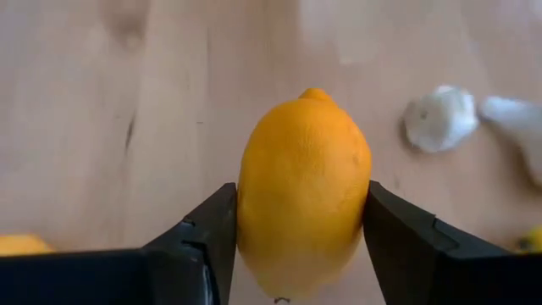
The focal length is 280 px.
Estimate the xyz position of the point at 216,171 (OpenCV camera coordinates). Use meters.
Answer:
(-0.033, 0.012, 0.167)

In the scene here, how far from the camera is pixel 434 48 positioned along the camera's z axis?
0.629 feet

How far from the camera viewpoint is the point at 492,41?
19.2cm

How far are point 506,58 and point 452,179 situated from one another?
0.329 ft

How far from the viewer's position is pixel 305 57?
19.4 cm

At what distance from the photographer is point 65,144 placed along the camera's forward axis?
0.18m

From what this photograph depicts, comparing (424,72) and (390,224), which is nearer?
(390,224)

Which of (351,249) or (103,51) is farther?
(103,51)

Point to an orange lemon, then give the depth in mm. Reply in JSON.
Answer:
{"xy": [304, 191], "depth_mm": 86}

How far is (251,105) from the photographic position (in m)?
0.18

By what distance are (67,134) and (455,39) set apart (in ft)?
0.91

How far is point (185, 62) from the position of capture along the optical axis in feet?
0.65

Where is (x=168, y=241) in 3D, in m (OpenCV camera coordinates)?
(-0.024, 0.021, 0.063)

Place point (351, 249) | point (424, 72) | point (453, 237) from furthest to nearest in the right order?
point (424, 72), point (351, 249), point (453, 237)

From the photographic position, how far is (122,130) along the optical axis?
180mm

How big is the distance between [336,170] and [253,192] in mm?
28

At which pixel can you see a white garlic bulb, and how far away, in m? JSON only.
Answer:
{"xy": [439, 117], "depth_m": 0.144}

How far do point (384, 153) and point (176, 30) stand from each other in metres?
0.17

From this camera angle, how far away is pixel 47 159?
0.575 ft
